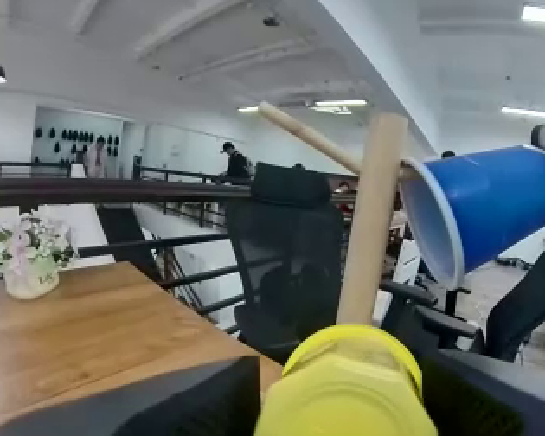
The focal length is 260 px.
From the camera's viewpoint, is point (289,33) closer in than the blue cup at (485,205)?
Answer:
no
From the camera's viewpoint, is point (187,42) closer in than point (123,156)?
Answer:
yes
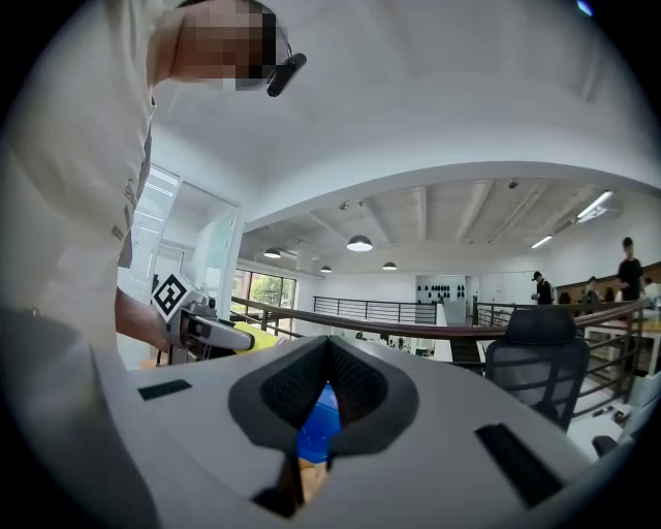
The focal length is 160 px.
From the camera's viewpoint, is point (298,262) closer in than point (351,297)?
Answer:
yes
From the camera's viewpoint, is point (224,216) closer in than point (401,316)?
Answer:
yes
